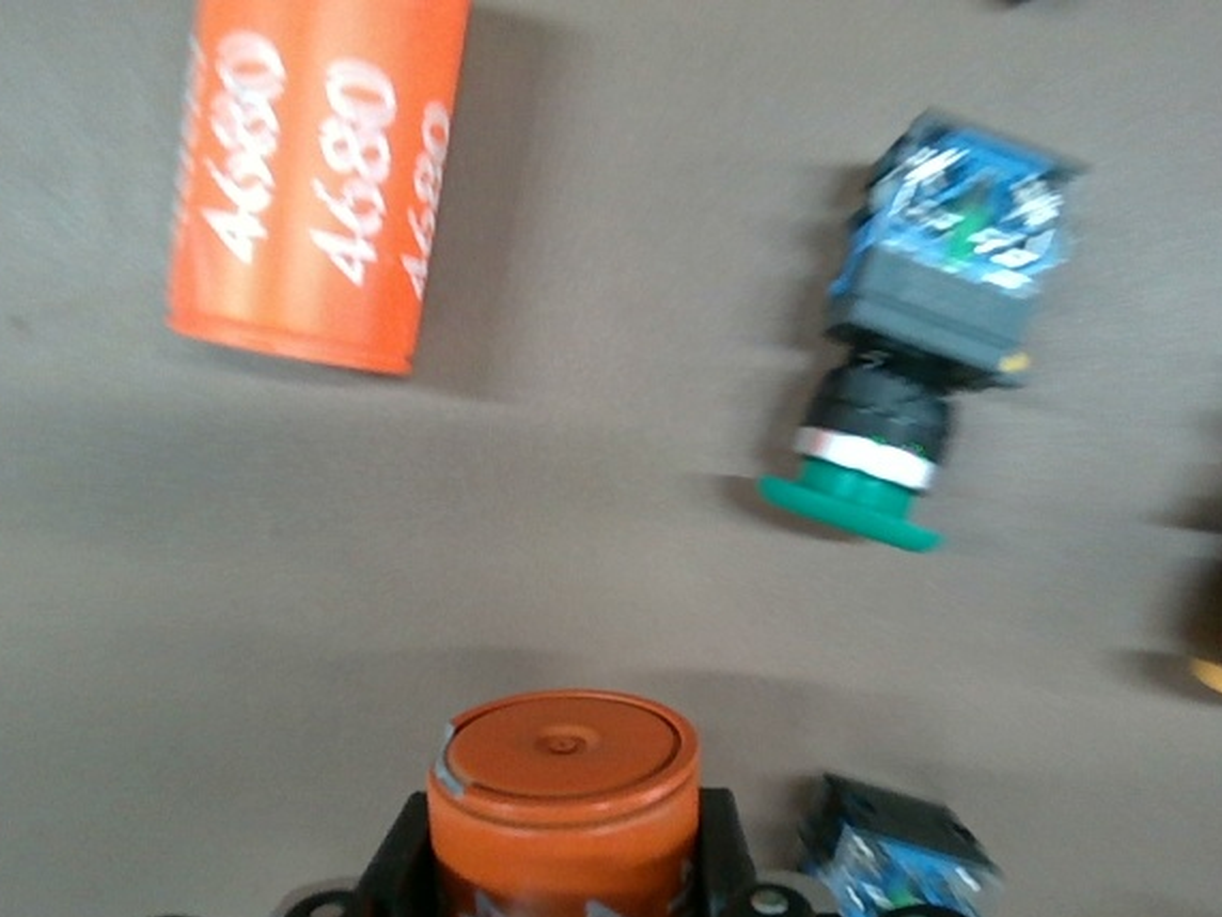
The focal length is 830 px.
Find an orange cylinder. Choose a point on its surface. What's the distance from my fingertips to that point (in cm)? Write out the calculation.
Where the fingertips would meet: pixel (572, 835), depth ~ 16.4 cm
Orange cylinder: pixel (562, 791), depth ~ 12.4 cm
Ahead = object depth - fingertip depth = 12.4 - 16.4 = -4.0 cm
Right of the fingertips ~ 0.1 cm
Down from the fingertips ~ -2.2 cm
Total distance = sqrt(ahead**2 + right**2 + down**2) = sqrt((-4.0)**2 + 0.1**2 + (-2.2)**2) = 4.6 cm
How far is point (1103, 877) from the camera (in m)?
0.203
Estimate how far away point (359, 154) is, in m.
0.144
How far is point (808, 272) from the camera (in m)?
0.182
